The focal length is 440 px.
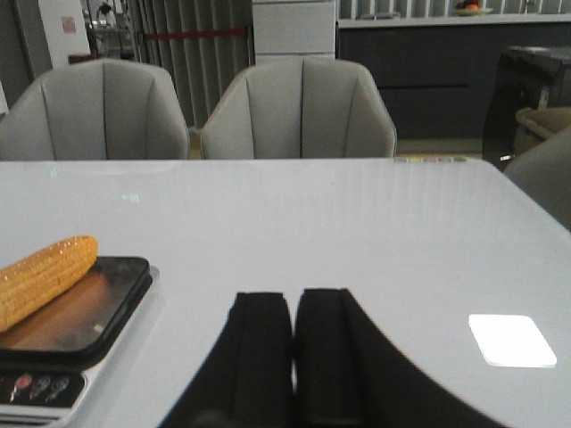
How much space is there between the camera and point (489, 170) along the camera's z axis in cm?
82.9

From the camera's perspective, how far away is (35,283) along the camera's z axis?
38.0cm

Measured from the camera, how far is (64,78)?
121.2 cm

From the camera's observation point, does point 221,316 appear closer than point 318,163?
Yes

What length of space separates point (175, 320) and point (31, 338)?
0.407 ft

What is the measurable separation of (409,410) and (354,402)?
1.3cm

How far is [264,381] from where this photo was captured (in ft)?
0.29

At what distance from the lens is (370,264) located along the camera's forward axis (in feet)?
1.74

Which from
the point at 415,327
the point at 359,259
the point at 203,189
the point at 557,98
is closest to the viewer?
the point at 415,327

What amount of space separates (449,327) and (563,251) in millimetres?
241

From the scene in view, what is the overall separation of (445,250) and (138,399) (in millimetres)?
395

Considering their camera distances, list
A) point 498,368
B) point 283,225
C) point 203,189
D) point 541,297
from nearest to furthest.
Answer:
point 498,368 < point 541,297 < point 283,225 < point 203,189

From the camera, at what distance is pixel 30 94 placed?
1.19 meters

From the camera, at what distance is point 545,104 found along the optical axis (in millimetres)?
1812

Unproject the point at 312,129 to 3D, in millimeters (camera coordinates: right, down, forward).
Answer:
(83, -204, 1216)

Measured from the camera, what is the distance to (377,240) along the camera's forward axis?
584 mm

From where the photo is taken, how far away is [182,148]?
112.7 centimetres

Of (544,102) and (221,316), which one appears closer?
(221,316)

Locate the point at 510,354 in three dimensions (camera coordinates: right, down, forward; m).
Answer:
(0.200, 0.133, 0.390)

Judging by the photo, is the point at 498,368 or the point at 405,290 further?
the point at 405,290

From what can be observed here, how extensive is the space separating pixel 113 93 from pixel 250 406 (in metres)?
1.29

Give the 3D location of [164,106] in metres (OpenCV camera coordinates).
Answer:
(-0.309, -0.253, 1.151)

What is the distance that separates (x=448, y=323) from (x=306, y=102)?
0.89 meters
